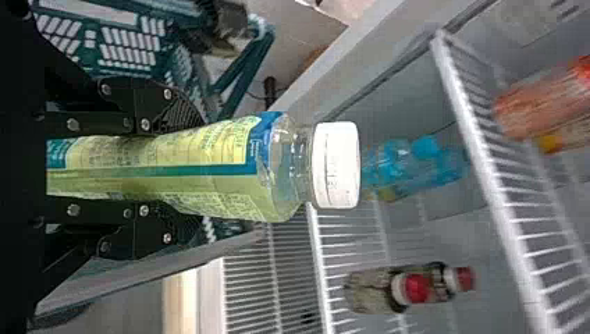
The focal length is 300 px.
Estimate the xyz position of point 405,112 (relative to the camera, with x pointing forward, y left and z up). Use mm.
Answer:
(587, -206, 104)

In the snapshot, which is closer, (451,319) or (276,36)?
(451,319)

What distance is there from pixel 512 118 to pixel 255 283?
799 mm

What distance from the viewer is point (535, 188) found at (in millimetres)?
396

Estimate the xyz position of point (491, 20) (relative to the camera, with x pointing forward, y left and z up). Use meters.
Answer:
(0.390, -0.250, 0.190)

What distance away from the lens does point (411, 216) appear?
2.418 ft

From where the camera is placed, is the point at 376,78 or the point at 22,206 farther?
the point at 376,78

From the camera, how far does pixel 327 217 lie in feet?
1.842

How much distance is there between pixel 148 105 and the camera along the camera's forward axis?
13.9 centimetres

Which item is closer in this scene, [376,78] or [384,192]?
[376,78]

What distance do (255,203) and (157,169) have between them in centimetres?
5.2

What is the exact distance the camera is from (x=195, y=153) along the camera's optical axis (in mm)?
137

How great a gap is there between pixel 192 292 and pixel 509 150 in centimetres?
87.3

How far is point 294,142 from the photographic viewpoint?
13.8 cm

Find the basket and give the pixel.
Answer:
[96,45]

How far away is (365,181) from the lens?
49.1 centimetres

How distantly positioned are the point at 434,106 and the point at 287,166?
53.1cm

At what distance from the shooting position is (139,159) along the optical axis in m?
0.150
